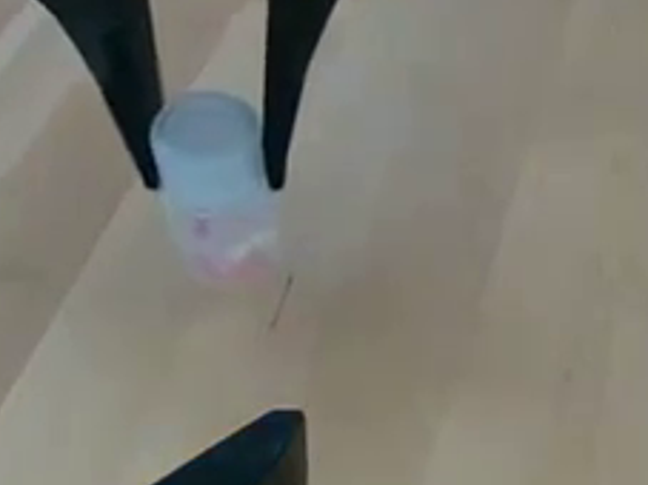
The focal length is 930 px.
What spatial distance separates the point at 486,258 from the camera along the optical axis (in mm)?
333

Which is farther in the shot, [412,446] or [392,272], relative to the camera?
[392,272]

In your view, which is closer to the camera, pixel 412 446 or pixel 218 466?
pixel 218 466

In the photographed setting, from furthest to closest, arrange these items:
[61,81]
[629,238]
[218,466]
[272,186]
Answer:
[61,81] → [629,238] → [272,186] → [218,466]

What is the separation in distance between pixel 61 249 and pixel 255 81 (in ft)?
0.349

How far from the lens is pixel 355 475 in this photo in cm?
28.8

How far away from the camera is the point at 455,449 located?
0.950 ft

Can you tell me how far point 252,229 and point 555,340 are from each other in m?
0.109

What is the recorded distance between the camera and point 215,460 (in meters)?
0.093

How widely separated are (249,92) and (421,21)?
0.271 feet

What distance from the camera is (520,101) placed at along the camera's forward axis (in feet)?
1.235

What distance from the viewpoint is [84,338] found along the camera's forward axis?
32.8 cm

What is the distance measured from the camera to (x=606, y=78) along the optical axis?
1.247 ft

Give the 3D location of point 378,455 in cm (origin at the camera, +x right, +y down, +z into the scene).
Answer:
(1.8, 6.8, 29.2)

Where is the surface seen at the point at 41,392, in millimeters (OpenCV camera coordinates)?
(-94, 51, 317)

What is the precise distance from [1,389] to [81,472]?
0.044 metres

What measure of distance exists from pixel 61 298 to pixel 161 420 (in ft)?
0.211

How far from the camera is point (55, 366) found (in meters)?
0.322

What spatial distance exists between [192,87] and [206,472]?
1.054 ft

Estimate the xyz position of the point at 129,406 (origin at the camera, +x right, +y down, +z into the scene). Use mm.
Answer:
(-63, 55, 310)

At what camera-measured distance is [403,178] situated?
1.174 ft

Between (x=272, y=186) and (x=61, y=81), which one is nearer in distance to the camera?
(x=272, y=186)

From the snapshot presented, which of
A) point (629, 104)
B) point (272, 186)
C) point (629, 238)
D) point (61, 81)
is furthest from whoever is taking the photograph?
point (61, 81)
